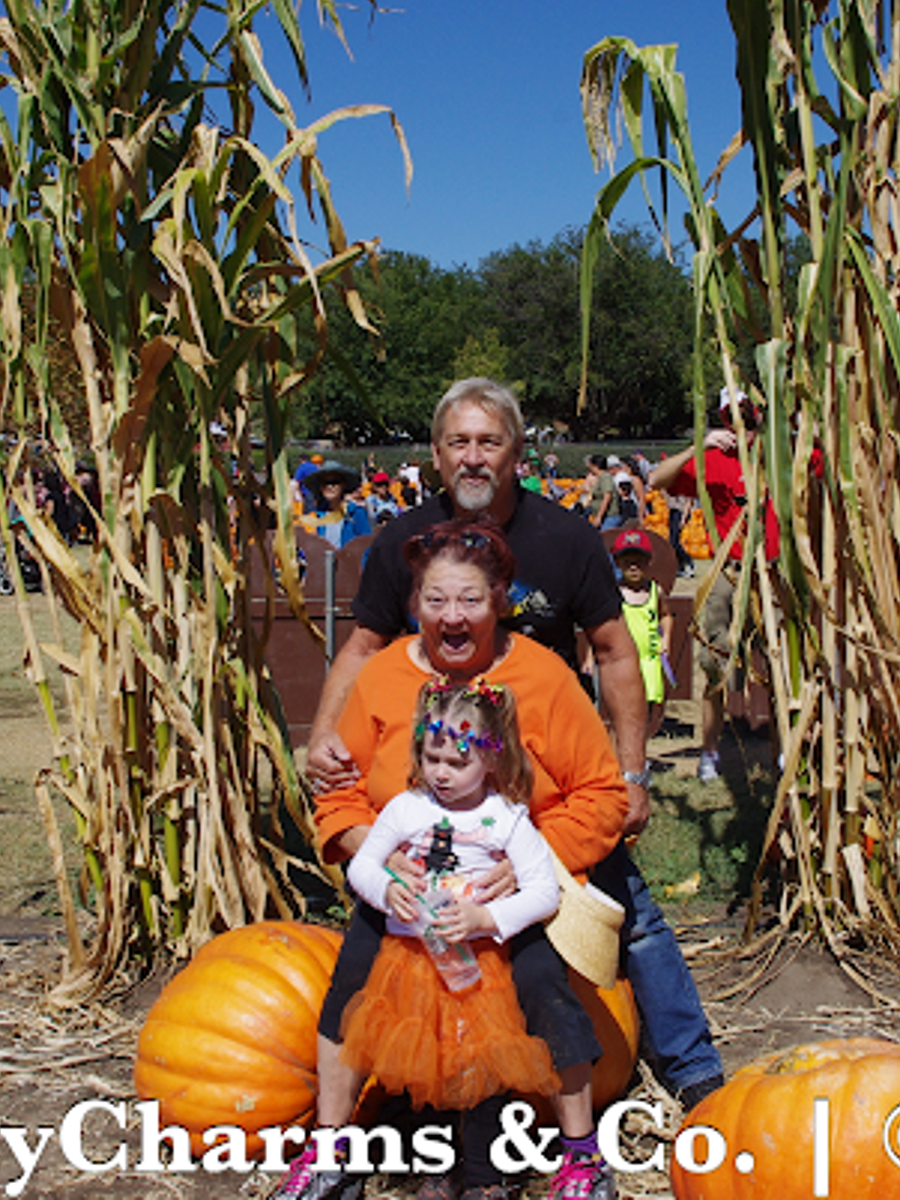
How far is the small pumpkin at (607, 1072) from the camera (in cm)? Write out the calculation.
Endpoints: (592, 983), (542, 1124)
Real size: about 33.6 cm
Apparent size = sqrt((592 - 542)^2 + (1124 - 983)^2) = 150 px
Focal length: about 1380 px
Distance = focal length * real size / apparent size = 1380 * 33.6 / 150 = 309.1 cm
